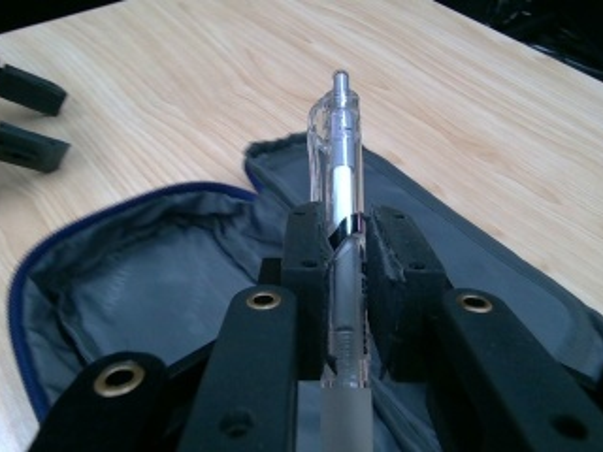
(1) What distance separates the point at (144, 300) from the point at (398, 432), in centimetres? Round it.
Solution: 14 centimetres.
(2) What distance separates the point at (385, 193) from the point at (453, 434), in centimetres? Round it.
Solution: 20 centimetres.
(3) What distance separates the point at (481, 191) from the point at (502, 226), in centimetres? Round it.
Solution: 3 centimetres.
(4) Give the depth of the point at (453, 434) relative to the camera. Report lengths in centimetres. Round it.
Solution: 6 centimetres.
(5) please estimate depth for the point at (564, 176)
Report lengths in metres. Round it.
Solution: 0.29 metres.
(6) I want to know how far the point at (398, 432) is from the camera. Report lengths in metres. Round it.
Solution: 0.18 metres.
